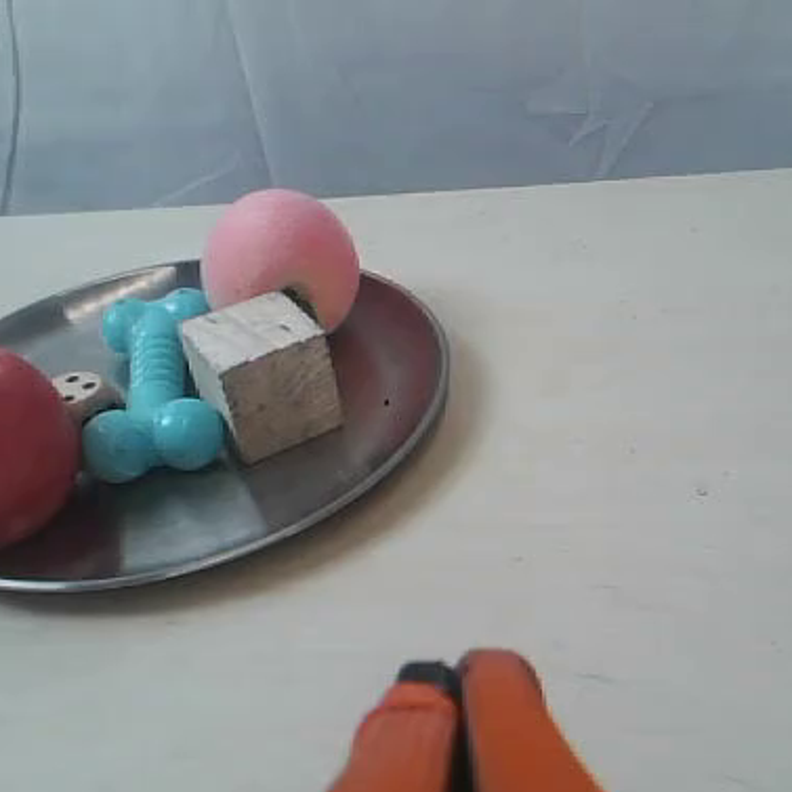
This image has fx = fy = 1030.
[request] gripper pushed 20 centimeters where it points... still short of the small die near (x=87, y=393)?
[reply] yes
[request] Side of the small die near (x=87, y=393) with respect to the end effector: left or right? Answer in a sentence.
[reply] The answer is left.
